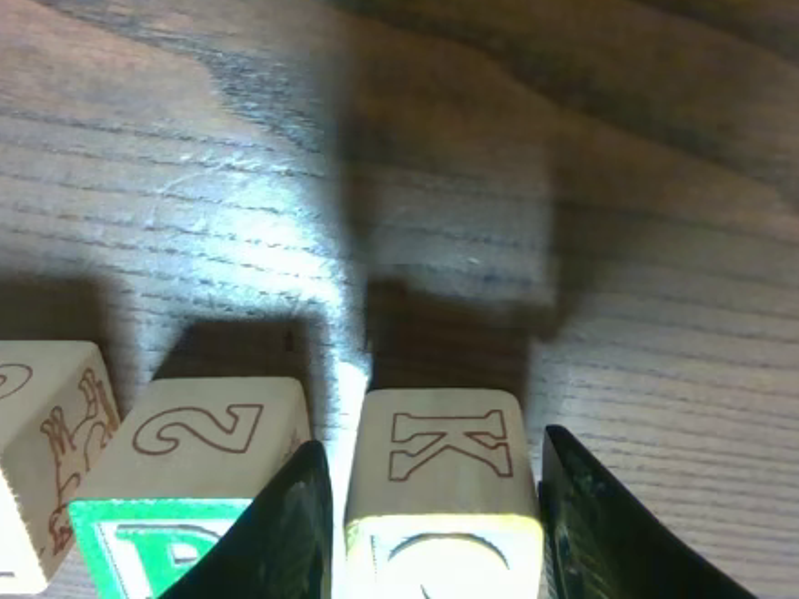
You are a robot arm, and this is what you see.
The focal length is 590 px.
- which way does the block @ x=445, y=532 need to move to get to the cube @ x=213, y=432? left or right?
- Left.
- Which vertical direction in the frame gets the block @ x=445, y=532 over to the cube @ x=213, y=432?
- Up.
